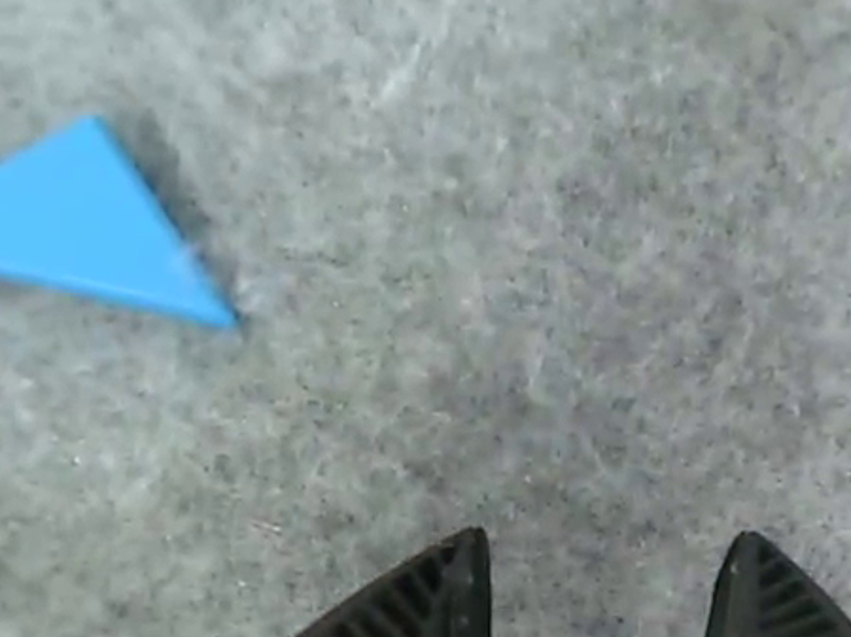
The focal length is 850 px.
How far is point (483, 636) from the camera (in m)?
0.118
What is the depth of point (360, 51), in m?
0.131
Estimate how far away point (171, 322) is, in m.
0.128
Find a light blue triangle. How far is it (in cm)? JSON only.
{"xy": [78, 233], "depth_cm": 11.8}
